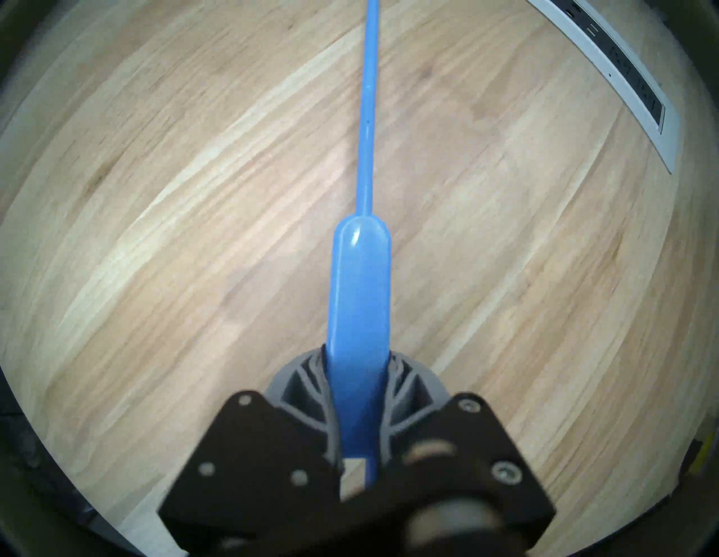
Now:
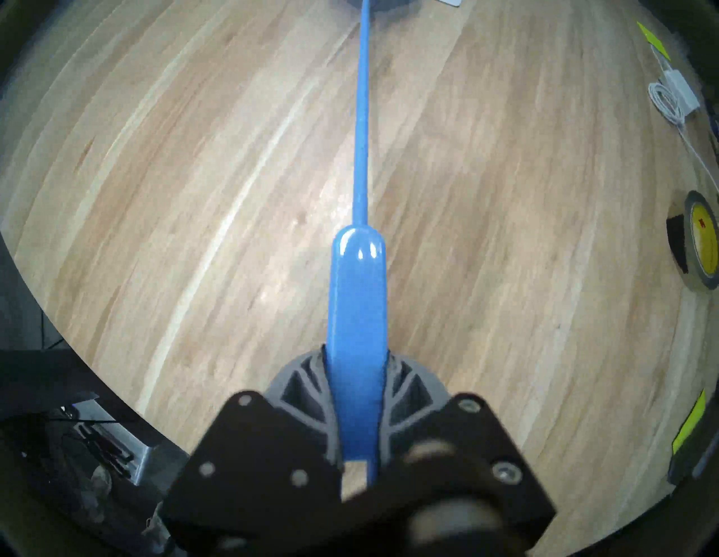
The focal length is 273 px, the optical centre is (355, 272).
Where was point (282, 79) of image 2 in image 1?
[501, 215]
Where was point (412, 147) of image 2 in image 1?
[604, 382]
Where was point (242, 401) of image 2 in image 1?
on the gripper
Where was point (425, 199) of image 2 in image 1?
[589, 446]
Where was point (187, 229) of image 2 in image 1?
hidden
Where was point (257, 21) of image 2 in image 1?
[473, 62]
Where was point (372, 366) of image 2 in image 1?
moved
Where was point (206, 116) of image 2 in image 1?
hidden
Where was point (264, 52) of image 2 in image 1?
[482, 141]
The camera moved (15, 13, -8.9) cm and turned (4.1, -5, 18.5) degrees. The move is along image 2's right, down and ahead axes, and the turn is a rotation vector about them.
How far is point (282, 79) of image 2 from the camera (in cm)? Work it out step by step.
Same point in image 1: (501, 215)
Lens distortion: too large to triangulate
Estimated depth ≈ 23.4 cm
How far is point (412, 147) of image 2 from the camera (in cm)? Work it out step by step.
Same point in image 1: (604, 382)
Lens distortion: too large to triangulate
Estimated depth ≈ 22.2 cm
